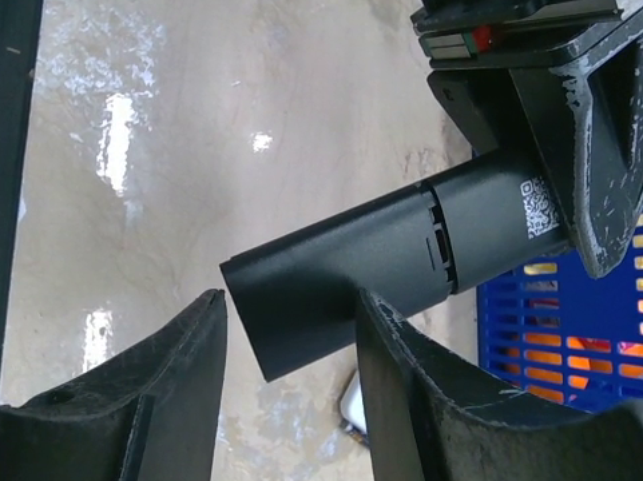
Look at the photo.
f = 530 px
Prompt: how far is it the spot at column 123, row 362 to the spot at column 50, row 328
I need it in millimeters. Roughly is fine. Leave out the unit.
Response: 263

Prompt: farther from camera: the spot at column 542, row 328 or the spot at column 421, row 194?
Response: spot at column 542, row 328

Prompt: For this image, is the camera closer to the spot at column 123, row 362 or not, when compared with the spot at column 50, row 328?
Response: Yes.

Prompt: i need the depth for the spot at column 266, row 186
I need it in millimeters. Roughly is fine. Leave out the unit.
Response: 414

